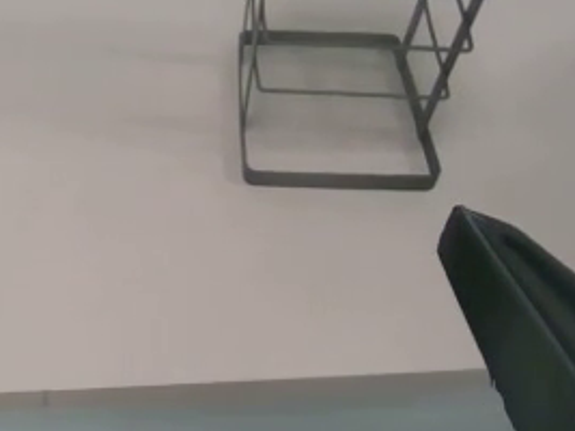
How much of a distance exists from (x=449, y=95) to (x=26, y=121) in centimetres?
27.4

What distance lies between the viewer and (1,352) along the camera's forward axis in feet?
0.988

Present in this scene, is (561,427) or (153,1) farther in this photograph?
(153,1)

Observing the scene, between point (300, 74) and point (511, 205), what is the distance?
0.156 meters

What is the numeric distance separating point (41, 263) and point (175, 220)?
0.250 ft

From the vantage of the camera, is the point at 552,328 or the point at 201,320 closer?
the point at 552,328

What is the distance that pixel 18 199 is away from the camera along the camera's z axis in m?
0.368

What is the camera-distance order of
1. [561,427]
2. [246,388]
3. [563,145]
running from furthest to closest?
[563,145]
[246,388]
[561,427]

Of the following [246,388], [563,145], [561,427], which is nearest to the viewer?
[561,427]

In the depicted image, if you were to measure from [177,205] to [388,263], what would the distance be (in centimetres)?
11.5

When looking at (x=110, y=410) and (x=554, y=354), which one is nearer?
(x=554, y=354)

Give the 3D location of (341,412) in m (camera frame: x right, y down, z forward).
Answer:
(0.027, 0.105, 0.383)

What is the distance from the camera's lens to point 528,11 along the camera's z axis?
1.954 feet

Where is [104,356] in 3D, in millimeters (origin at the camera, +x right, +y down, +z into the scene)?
(-84, 64, 310)

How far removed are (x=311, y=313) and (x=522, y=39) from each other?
1.031ft

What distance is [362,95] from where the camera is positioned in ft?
1.571

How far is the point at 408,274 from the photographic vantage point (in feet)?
1.241

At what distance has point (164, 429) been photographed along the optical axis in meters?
0.363

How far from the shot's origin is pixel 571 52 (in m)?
0.558

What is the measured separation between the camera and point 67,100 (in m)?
0.435

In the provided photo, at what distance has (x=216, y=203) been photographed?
15.36 inches

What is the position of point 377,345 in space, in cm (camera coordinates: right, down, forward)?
(4.1, 6.2, 34.3)

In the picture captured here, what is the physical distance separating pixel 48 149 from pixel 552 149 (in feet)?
1.001
